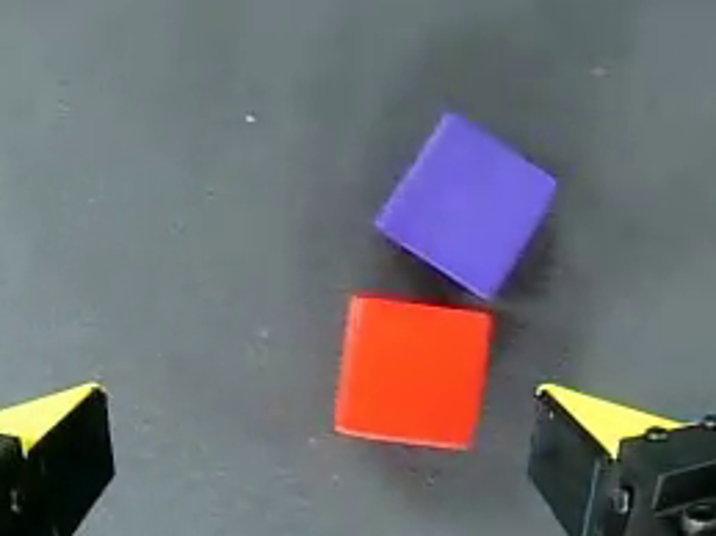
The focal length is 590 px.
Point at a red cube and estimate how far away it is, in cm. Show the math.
Pixel: (413, 371)
Opposite edges: (341, 364), (484, 383)
Apparent size = √((484 - 341)² + (383 - 364)²) = 144 px
True size ≈ 3.0 cm
Distance = focal length × true size / apparent size = 590 × 3.0 / 144 = 12.3 cm
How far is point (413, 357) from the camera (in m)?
0.116
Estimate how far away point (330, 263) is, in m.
0.149
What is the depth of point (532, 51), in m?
0.151
